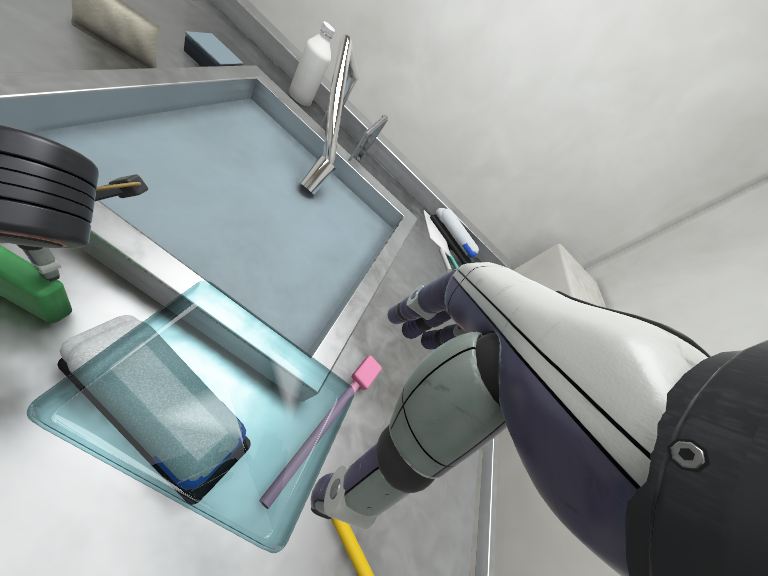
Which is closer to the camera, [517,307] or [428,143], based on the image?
[517,307]

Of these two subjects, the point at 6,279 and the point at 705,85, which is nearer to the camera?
the point at 6,279

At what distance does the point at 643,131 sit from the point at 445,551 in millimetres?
2229

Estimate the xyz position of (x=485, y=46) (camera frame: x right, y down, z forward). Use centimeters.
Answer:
(58.2, -138.5, 159.5)

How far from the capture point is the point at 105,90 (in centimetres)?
53.8

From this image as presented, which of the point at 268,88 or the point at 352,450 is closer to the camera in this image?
the point at 352,450

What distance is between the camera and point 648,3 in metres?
1.321

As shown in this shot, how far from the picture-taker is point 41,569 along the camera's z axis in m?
0.298

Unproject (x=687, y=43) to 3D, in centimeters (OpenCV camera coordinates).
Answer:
(147.9, -119.1, 135.5)

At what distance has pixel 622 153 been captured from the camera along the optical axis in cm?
168.3

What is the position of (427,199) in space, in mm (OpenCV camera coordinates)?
(194, -395, 1243)

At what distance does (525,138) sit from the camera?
1795mm

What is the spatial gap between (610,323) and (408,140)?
2254mm

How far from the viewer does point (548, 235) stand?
2112mm

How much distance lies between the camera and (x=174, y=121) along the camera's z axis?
0.680 metres

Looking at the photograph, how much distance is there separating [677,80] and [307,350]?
7.324 feet

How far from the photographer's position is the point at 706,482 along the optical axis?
0.112 ft

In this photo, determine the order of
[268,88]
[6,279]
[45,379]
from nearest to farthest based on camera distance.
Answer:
[6,279] < [45,379] < [268,88]

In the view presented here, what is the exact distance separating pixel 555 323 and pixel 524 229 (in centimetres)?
237.1

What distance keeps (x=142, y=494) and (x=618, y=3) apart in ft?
7.914

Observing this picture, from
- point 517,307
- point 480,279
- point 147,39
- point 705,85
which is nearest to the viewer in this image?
point 517,307

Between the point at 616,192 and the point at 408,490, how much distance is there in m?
2.387

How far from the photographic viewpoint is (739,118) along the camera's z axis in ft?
4.743
